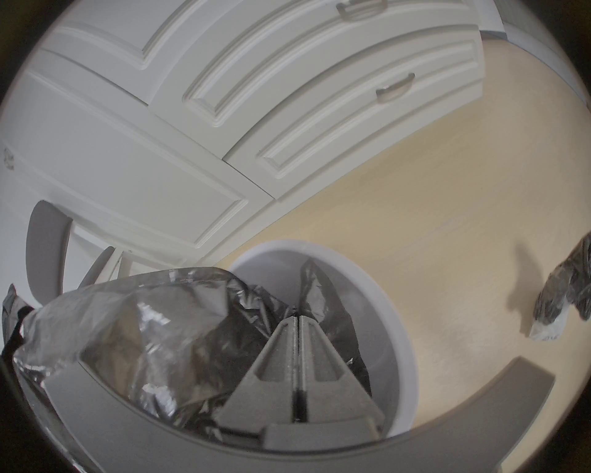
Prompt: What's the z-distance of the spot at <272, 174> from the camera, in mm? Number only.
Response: 368

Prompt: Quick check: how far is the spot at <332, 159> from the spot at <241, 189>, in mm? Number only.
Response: 244

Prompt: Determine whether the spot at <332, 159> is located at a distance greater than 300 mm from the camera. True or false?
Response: true

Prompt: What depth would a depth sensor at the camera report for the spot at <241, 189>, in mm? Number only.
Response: 382

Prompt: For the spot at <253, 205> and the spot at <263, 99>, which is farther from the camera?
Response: spot at <253, 205>

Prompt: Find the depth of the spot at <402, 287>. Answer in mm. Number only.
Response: 258

